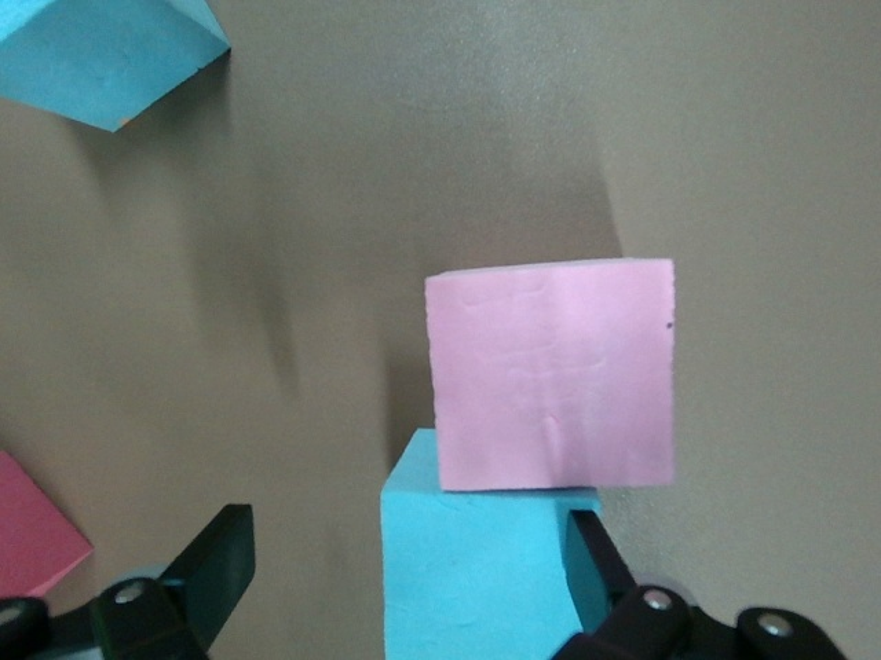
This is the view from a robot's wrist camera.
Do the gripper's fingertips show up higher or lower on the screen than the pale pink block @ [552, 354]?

lower

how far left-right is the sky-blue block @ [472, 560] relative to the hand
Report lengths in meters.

right by 0.018 m

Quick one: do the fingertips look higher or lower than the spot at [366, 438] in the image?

lower

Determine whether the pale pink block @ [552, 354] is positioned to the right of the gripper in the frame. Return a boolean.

true

